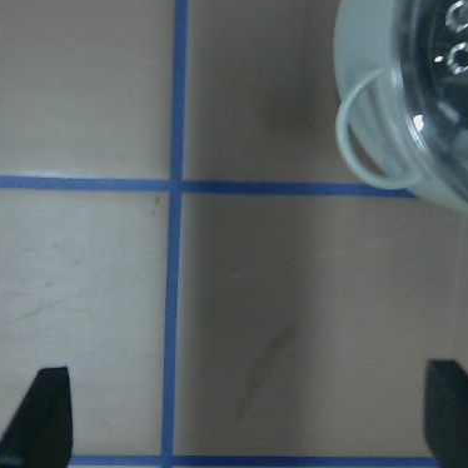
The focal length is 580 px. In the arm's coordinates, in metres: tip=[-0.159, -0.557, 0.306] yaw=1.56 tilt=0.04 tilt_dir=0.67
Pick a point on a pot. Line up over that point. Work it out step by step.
Pot: at (384, 18)
Going straight down, the gripper lands at: (204, 189)
Offset right in the picture: about 0.100 m
Offset up in the picture: about 0.119 m
Picture right, in the arm's axes = (cos(yaw), sin(yaw)) = (cos(1.56), sin(1.56)) = (0.011, 1.000)
Picture up, in the arm's axes = (-sin(yaw), cos(yaw)) = (-1.000, 0.011)
Move = offset right * picture right + offset up * picture up = 0.100 * (0.011, 1.000) + 0.119 * (-1.000, 0.011) = (-0.118, 0.101) m
Goal = tip + move = (-0.159, -0.557) + (-0.118, 0.101) = (-0.277, -0.456) m
Length of the move = sqrt((-0.118)^2 + 0.101^2) = 0.155 m
Lined up already (within 0.02 m)? 0.155 >= 0.02, so no
